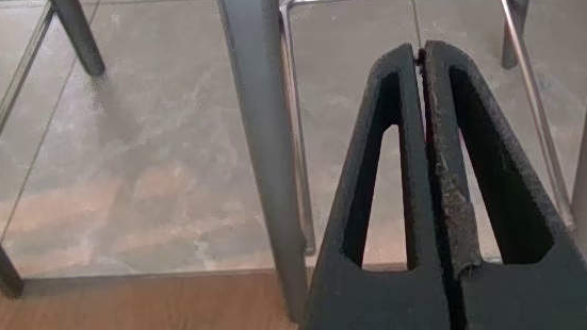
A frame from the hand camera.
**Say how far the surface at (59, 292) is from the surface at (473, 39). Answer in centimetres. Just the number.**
76.3

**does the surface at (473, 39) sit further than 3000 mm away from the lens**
nope

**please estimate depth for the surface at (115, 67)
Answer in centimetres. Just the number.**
122.3

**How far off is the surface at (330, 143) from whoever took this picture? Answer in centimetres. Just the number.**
105.4

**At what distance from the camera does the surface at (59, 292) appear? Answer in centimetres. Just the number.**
93.8

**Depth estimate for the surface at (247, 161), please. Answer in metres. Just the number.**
1.050

